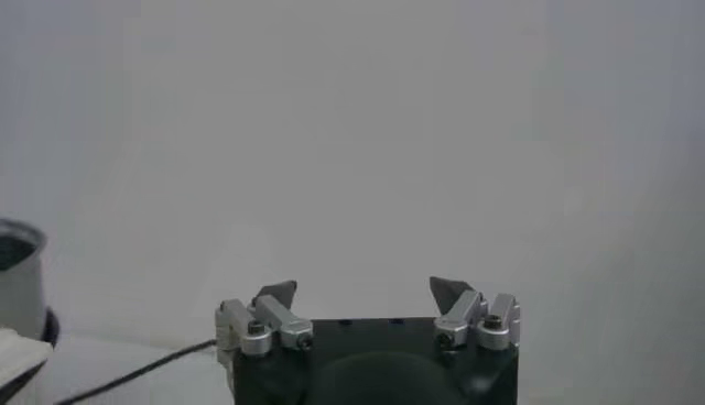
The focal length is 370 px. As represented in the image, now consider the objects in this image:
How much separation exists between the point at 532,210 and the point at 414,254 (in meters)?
0.15

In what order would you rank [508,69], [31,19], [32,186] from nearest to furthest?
[508,69], [31,19], [32,186]

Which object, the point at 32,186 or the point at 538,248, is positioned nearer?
the point at 538,248

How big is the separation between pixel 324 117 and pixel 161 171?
236mm

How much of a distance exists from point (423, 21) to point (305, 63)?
145mm

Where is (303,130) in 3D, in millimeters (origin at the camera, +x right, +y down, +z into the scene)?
(-66, -95, 456)

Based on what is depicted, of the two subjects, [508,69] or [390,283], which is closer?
[508,69]

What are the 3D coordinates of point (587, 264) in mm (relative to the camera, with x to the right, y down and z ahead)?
(292, 73, 458)

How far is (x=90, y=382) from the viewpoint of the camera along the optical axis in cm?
44.6

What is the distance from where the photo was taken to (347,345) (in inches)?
5.76

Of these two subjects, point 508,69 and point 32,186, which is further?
point 32,186

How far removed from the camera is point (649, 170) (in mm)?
426

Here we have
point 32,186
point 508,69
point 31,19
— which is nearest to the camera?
point 508,69

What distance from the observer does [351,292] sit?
48.9cm

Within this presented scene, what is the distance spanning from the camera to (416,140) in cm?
44.5

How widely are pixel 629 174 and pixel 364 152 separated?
0.32 metres

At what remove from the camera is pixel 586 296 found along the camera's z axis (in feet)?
1.53

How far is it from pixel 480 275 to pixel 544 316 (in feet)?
0.33

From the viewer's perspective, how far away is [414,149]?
0.45m

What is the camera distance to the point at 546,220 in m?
0.45

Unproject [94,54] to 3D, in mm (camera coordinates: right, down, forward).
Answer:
(-337, -196, 465)

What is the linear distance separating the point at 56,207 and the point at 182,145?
8.77 inches

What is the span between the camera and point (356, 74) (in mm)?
435
